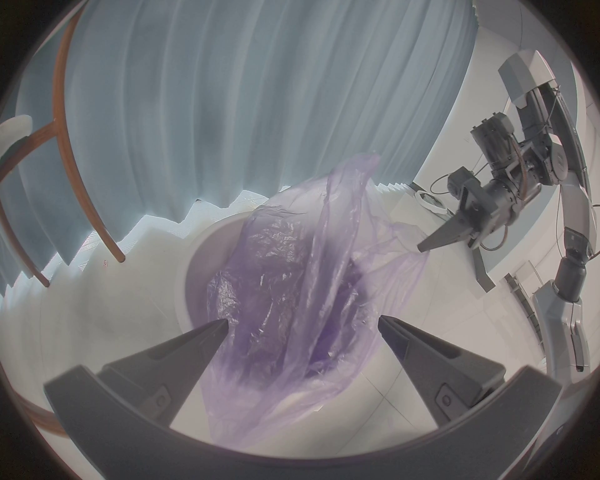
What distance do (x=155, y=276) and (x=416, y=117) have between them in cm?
161.0

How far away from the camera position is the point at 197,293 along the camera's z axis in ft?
0.536

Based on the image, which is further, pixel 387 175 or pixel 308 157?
pixel 387 175

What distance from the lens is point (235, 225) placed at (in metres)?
0.216

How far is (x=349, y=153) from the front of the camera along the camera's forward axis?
76.1cm

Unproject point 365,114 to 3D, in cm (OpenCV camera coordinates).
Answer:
(30.4, -58.8, 60.2)

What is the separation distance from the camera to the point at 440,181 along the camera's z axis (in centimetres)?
144.9

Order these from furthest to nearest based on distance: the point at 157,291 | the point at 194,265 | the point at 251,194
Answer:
the point at 251,194 > the point at 157,291 > the point at 194,265

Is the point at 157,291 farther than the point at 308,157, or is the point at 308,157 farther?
the point at 308,157

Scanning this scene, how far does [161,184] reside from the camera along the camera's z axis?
335 mm

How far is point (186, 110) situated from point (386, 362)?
0.821 meters

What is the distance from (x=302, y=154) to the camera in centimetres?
63.6

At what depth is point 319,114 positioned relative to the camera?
0.525m

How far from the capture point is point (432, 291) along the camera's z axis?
1.860ft

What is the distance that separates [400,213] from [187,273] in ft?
3.995

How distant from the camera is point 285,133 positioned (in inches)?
18.40

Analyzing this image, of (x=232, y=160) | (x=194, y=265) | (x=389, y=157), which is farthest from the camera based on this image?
(x=389, y=157)

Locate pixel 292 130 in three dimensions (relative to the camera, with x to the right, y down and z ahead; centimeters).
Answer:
(-2.3, -36.7, 47.4)

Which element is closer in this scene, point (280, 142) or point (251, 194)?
point (280, 142)

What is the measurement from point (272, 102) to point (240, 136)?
0.150 m

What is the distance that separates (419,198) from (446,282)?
1.157 m

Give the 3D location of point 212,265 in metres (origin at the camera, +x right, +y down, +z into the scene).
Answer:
(-0.118, 0.034, 0.200)
